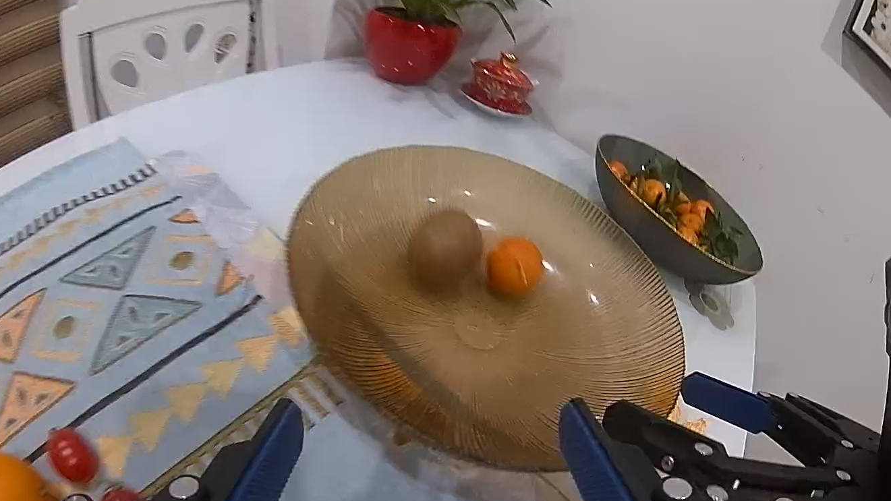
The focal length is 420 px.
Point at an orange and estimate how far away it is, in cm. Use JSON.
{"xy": [514, 264], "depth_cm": 31.4}
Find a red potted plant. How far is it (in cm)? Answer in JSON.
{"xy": [412, 45], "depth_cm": 53.8}
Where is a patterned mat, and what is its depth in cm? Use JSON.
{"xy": [92, 284], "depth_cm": 22.0}
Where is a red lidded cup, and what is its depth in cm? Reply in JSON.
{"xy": [501, 79], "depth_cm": 54.6}
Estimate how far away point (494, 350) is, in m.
0.296
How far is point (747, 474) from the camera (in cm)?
9.3
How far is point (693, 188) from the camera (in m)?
0.530
